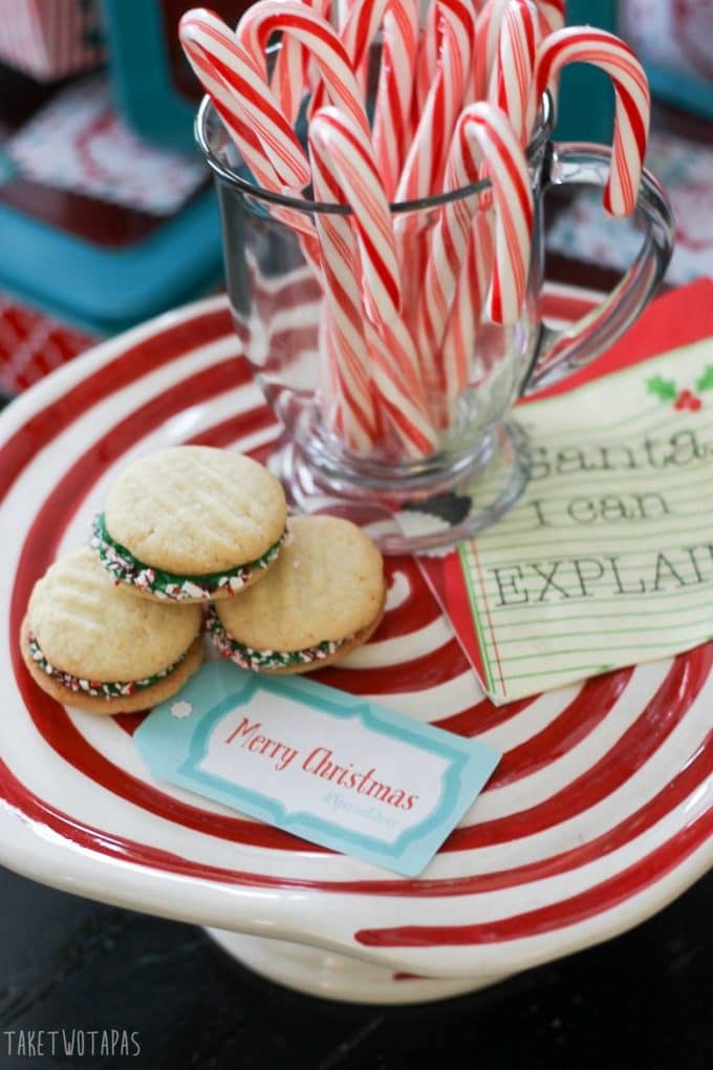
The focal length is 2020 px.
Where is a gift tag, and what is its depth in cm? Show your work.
Pixel: (317, 764)
Opposite edges: (150, 715), (471, 803)
Size in the image = √((471 − 150)² + (803 − 715)²) = 333 px
True size ≈ 7.5 cm
Distance from the camera = focal length × true size / size in the image = 2020 × 7.5 / 333 = 45.5 cm
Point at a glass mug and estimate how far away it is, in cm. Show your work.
Pixel: (495, 360)
Opposite edges: (244, 346), (610, 343)
Size in the image = √((610 − 244)² + (346 − 343)²) = 366 px
True size ≈ 9.3 cm
Distance from the camera = focal length × true size / size in the image = 2020 × 9.3 / 366 = 51.3 cm
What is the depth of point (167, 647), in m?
0.464
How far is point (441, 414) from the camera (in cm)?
50.9
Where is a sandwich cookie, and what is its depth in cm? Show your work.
Pixel: (191, 526)
Opposite edges: (91, 542), (285, 506)
Size in the image = √((285 − 91)² + (542 − 506)²) = 197 px
True size ≈ 4.5 cm
Distance from the camera = focal length × true size / size in the image = 2020 × 4.5 / 197 = 46.1 cm
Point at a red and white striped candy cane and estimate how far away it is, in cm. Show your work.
Pixel: (376, 274)
Opposite edges: (331, 107), (418, 453)
Size in the image = √((418 − 331)² + (453 − 107)²) = 357 px
True size ≈ 8.0 cm
Distance from the camera = focal length × true size / size in the image = 2020 × 8.0 / 357 = 45.3 cm
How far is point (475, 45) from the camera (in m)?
0.471
